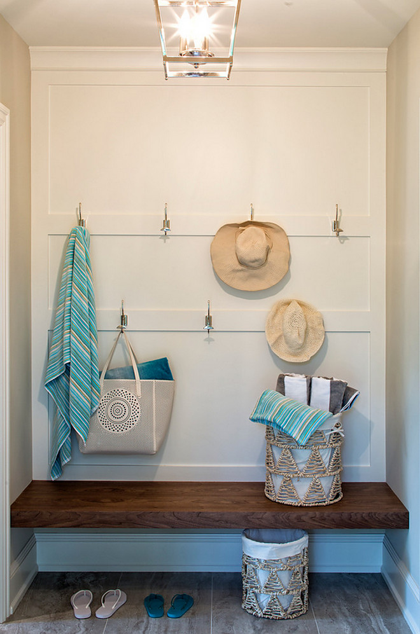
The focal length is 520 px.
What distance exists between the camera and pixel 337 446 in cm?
227

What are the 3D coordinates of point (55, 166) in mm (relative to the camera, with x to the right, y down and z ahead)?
(-748, -728, 2523)

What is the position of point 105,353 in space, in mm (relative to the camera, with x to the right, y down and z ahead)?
(-507, 177, 2549)

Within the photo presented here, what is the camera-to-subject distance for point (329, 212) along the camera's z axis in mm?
2531

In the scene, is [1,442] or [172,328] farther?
[172,328]

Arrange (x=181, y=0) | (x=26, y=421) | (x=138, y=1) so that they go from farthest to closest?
(x=26, y=421), (x=138, y=1), (x=181, y=0)

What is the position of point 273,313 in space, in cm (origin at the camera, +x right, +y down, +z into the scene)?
(30, -2, 250)

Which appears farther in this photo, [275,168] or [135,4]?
[275,168]

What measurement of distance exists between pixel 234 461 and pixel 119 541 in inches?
27.0

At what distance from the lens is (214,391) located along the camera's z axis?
2559 millimetres

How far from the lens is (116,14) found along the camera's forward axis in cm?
216

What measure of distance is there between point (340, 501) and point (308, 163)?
5.17 feet

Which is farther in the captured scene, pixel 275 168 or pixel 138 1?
pixel 275 168

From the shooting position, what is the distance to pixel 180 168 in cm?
252

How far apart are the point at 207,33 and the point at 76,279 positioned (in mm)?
1252

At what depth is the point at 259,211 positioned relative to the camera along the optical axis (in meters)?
2.53

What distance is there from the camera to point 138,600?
7.63 feet

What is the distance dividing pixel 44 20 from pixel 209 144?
870 millimetres

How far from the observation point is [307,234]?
2523mm

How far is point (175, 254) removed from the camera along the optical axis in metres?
2.54

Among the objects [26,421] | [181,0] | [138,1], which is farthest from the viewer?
[26,421]

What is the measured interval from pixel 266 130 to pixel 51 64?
3.52 ft

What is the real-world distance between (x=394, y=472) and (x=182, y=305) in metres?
1.27
